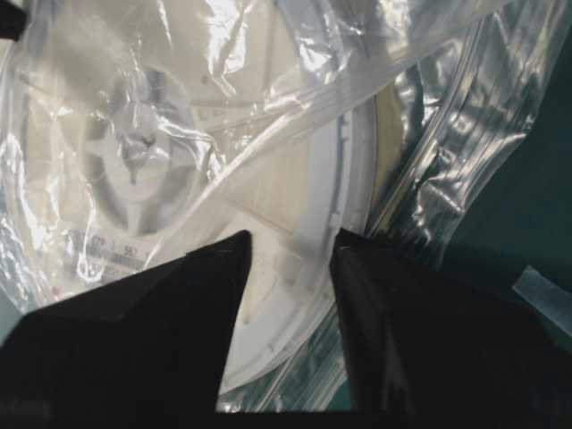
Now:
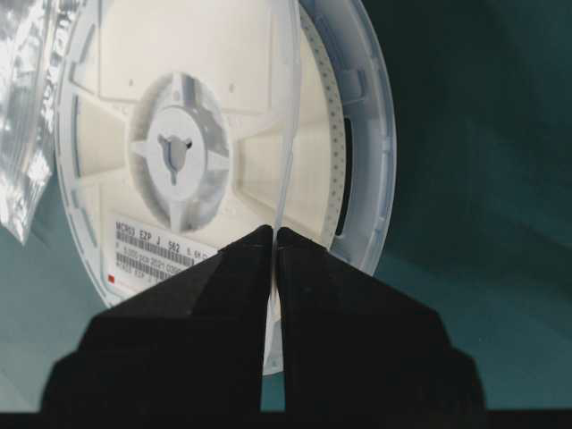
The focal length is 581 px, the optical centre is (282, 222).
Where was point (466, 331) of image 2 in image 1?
out of view
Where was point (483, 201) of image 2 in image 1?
out of view
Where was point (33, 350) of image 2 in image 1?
out of view
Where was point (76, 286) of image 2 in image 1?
out of view
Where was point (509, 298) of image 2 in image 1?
out of view
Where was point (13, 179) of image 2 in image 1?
out of view
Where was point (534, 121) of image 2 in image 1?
out of view
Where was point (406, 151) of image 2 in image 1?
out of view
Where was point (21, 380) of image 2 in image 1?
out of view
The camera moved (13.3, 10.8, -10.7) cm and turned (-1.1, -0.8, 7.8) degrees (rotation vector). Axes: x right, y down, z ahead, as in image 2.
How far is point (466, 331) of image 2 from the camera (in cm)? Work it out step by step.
In image 1: out of view, so can't triangulate
Estimated depth ≈ 17.6 cm
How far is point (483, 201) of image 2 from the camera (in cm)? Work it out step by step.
In image 1: out of view, so can't triangulate
Estimated depth ≈ 16.8 cm
